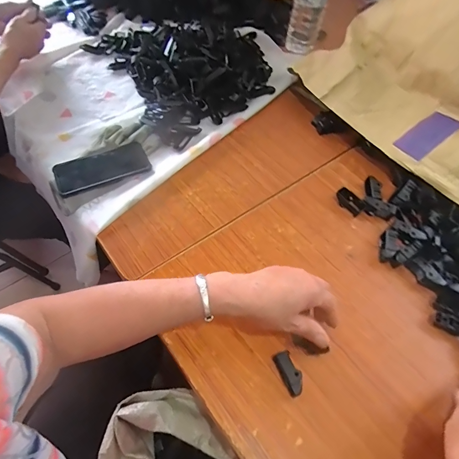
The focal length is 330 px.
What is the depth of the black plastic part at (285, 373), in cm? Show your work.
Endpoints: (278, 352), (299, 395)
Real size ≈ 5.9 cm
Size in the image = √((299 − 278)² + (395 − 352)²) = 48 px
Depth = focal length × real size / size in the image = 330 × 5.9 / 48 = 40.6 cm
